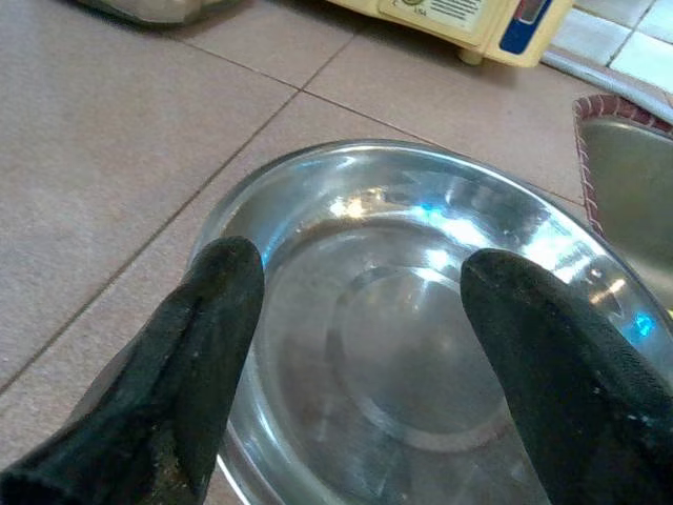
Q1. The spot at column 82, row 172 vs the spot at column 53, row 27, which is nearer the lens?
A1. The spot at column 82, row 172.

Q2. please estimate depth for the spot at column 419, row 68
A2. 302 millimetres.

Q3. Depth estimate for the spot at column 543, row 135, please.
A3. 288 millimetres.

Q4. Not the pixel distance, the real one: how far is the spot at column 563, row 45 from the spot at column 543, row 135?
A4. 190 millimetres.

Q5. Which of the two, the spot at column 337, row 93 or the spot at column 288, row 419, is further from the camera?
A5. The spot at column 337, row 93.

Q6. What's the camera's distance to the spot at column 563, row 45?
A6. 410 millimetres.

